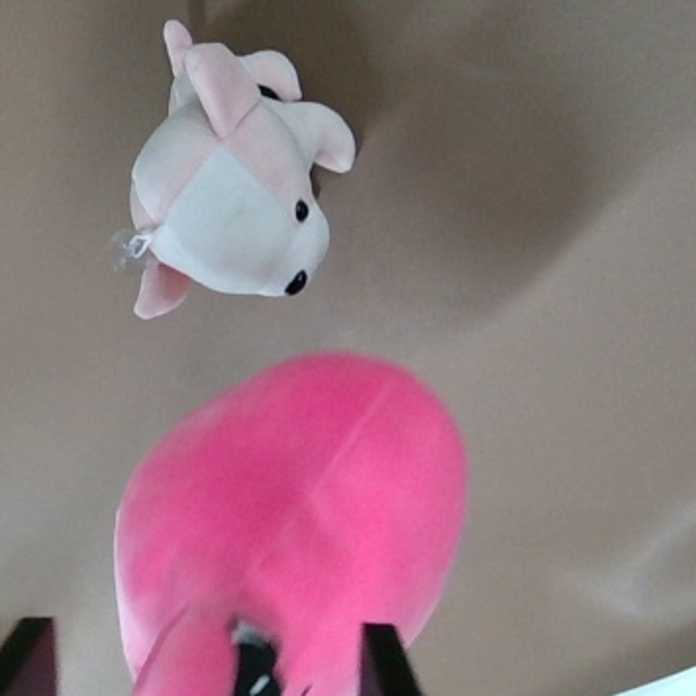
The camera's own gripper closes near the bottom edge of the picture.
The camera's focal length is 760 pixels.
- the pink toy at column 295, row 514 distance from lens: 26.8 centimetres
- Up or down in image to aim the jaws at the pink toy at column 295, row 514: up
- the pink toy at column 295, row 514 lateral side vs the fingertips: right
